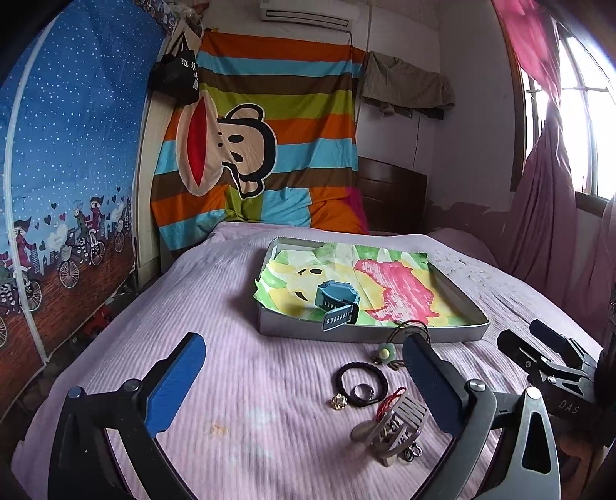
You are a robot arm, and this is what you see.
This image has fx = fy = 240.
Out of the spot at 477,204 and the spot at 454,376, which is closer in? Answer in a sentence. The spot at 454,376 is closer to the camera.
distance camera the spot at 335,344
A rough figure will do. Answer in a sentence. I'd say 255 millimeters.
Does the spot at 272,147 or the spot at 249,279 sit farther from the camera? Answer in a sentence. I'd go with the spot at 272,147.
